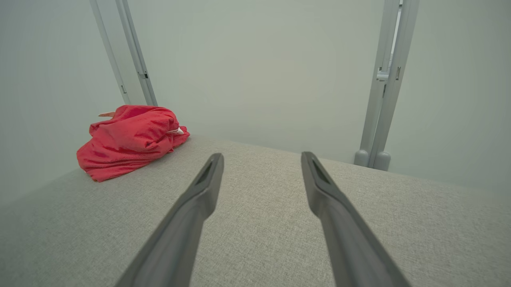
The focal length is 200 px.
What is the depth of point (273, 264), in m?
0.203
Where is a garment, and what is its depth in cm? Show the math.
Pixel: (129, 139)
Opposite edges: (77, 157), (176, 119)
Size in the image = √((176 - 77)² + (157 - 119)²) = 106 px
Actual size ≈ 20.6 cm
Distance from the camera = focal length · actual size / size in the image = 200 · 20.6 / 106 = 38.9 cm
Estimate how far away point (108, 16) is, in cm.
73.8
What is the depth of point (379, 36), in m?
0.448
